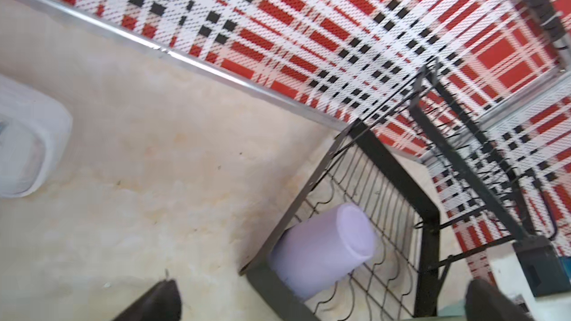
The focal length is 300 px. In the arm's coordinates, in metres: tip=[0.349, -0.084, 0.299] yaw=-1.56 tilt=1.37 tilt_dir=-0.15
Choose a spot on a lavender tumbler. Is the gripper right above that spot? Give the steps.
Lavender tumbler: pixel (326, 245)
Going straight down, the gripper lands: below the image
Offset right in the image: about 0.131 m
Offset up in the image: about 0.127 m
Image right, in the arm's axes = (cos(yaw), sin(yaw)) = (cos(-1.56), sin(-1.56)) = (0.011, -1.000)
Image up, in the arm's axes = (-sin(yaw), cos(yaw)) = (1.000, 0.011)
Move = offset right * image right + offset up * image up = 0.131 * (0.011, -1.000) + 0.127 * (1.000, 0.011) = (0.128, -0.130) m
New position = tip + move = (0.349, -0.084) + (0.128, -0.130) = (0.477, -0.214) m
Distance to move = sqrt(0.128^2 + (-0.130)^2) = 0.182 m
Lined up (within 0.02 m)? 0.182 >= 0.02, so no
